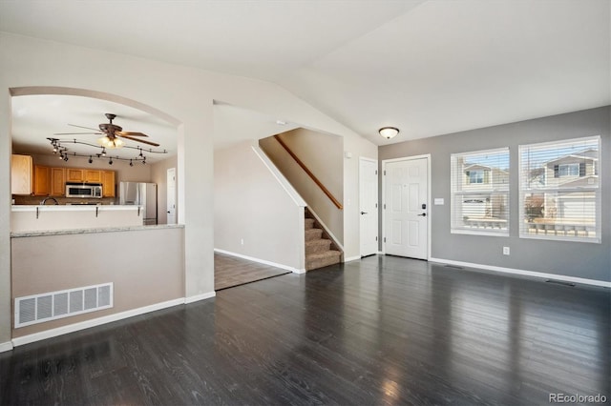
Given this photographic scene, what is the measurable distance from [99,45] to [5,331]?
2.61 m

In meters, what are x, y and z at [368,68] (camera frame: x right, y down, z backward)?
(0.77, -1.67, -3.48)

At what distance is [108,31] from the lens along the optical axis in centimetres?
246

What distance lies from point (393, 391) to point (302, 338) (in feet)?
2.93

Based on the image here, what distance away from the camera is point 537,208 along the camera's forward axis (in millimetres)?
4309

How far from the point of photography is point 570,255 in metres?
4.02

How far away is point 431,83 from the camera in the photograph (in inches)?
146

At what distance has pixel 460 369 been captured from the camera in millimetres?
1960

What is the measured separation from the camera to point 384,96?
419 centimetres

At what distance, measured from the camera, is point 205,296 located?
11.3 ft

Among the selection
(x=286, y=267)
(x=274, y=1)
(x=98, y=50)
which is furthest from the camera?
(x=286, y=267)

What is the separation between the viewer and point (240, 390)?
176 cm

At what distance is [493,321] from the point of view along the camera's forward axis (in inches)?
108

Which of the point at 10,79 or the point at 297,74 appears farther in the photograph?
the point at 297,74

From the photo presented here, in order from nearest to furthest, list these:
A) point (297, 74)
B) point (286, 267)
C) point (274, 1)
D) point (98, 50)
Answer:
point (274, 1)
point (98, 50)
point (297, 74)
point (286, 267)

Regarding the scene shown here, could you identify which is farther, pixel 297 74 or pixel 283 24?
pixel 297 74

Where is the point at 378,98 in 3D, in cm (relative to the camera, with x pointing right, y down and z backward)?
(110, -158, -426)

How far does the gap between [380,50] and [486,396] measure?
319cm

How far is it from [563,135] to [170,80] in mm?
5355

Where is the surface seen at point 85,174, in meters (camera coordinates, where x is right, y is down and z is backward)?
(-6.03, -0.77, -7.73)

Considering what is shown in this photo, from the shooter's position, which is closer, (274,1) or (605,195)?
(274,1)

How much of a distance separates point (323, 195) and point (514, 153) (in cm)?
332

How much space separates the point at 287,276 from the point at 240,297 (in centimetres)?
109
